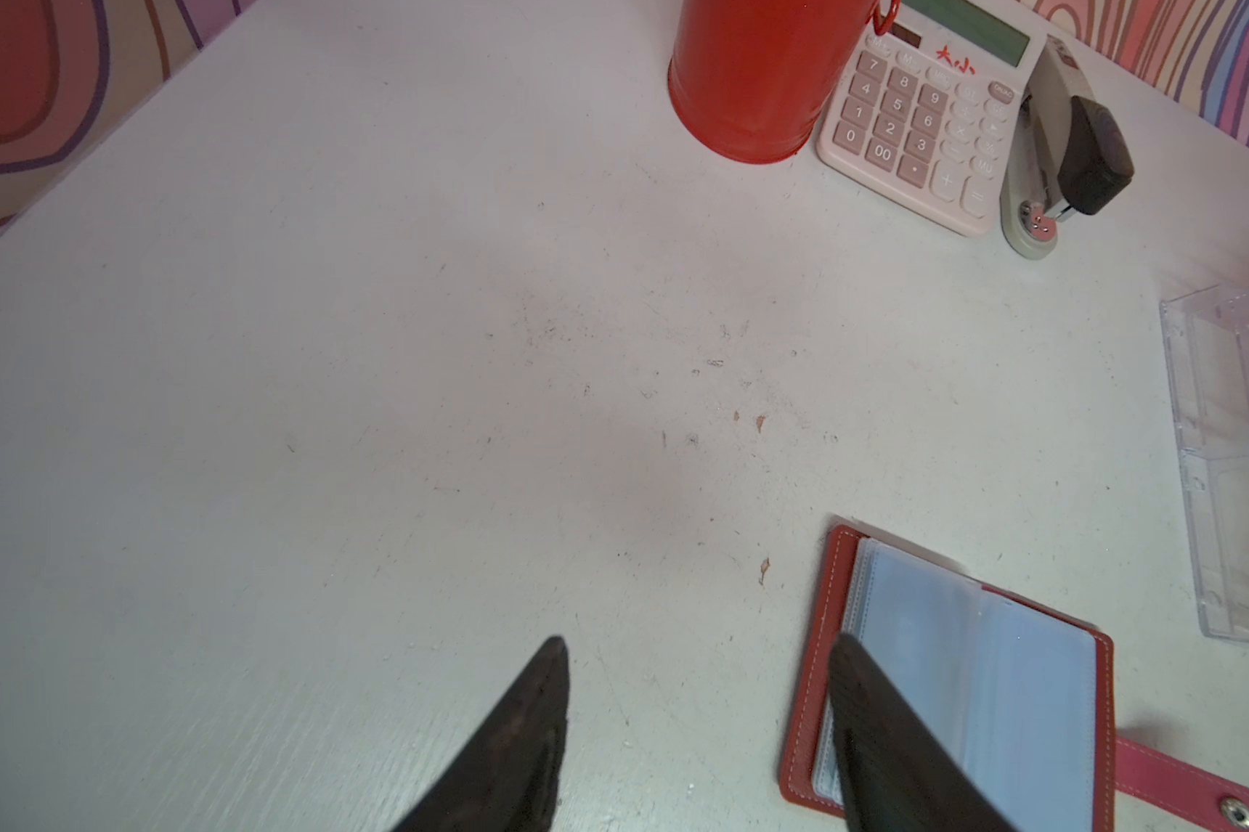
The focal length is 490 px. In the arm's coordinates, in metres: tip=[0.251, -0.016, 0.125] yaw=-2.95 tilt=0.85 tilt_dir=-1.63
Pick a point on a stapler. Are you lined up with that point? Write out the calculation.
Stapler: at (1071, 162)
Where the gripper would land if it went straight down: (621, 619)
Offset right in the image ≈ 0.238 m
Offset up in the image ≈ 0.226 m
Image right, in the arm's axes = (cos(yaw), sin(yaw)) = (cos(-2.95), sin(-2.95)) = (-0.982, -0.190)
Image up, in the arm's axes = (-sin(yaw), cos(yaw)) = (0.190, -0.982)
Move = offset right * image right + offset up * image up = 0.238 * (-0.982, -0.190) + 0.226 * (0.190, -0.982) = (-0.191, -0.267) m
Goal = tip + move = (0.251, -0.016) + (-0.191, -0.267) = (0.060, -0.283) m
Length of the move = sqrt((-0.191)^2 + (-0.267)^2) = 0.328 m
Lined up (within 0.02 m)? 0.328 >= 0.02, so no
